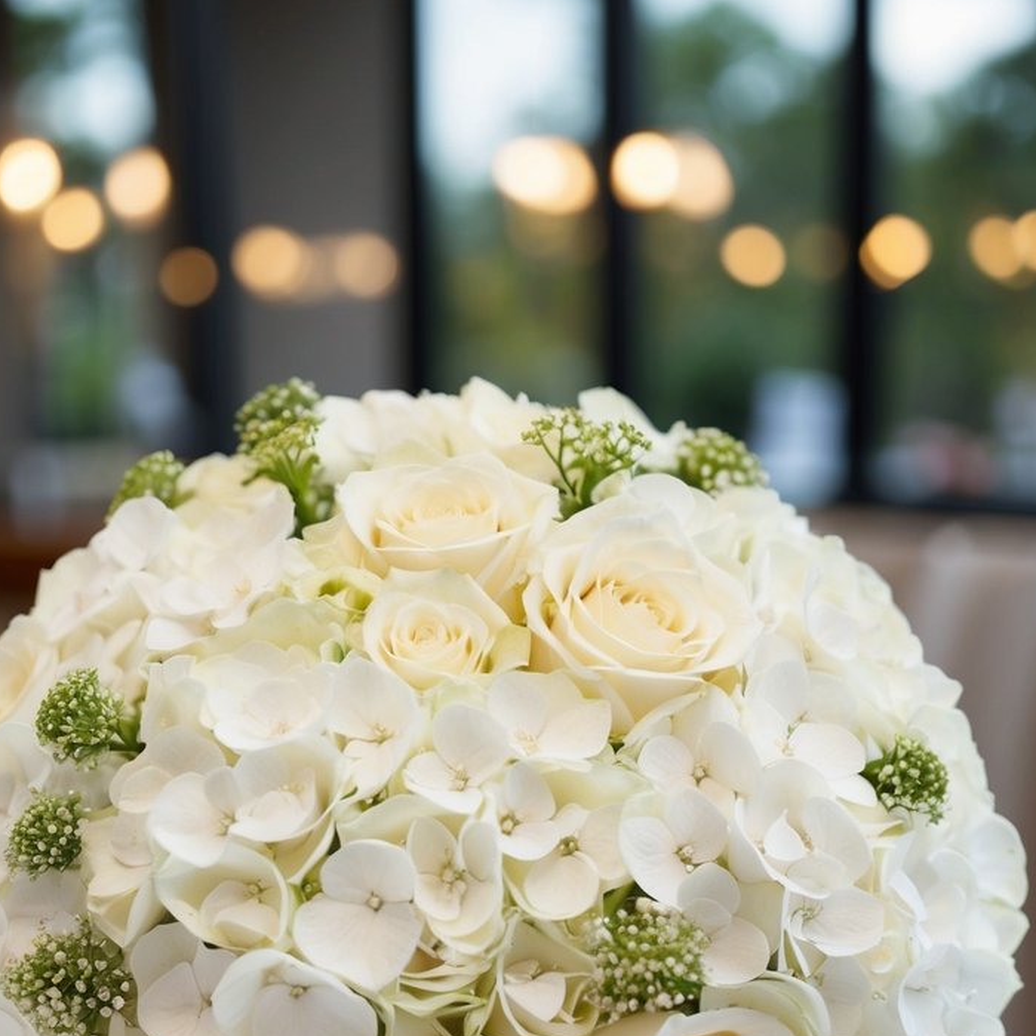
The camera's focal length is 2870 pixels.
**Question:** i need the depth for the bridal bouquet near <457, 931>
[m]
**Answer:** Approximately 0.670 m.

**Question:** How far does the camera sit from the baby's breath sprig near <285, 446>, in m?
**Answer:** Around 0.777 m.

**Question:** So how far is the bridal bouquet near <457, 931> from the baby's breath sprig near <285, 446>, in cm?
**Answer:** approx 17.2 cm

